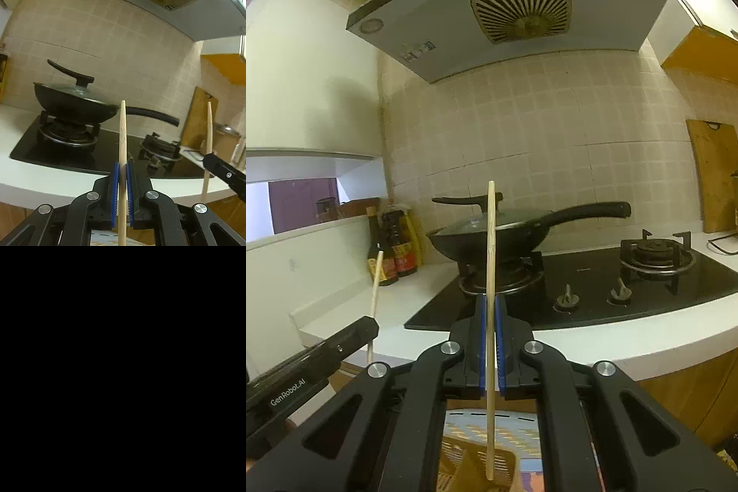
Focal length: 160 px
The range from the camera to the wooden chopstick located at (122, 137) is 15.1 centimetres.
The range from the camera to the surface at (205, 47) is 95.2 centimetres.
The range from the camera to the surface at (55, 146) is 41.1 centimetres.
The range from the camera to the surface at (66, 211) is 6.5 centimetres.
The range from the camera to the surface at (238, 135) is 80.0 centimetres.
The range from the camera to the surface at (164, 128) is 103.0 centimetres.
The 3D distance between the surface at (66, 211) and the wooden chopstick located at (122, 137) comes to 9.5 centimetres.
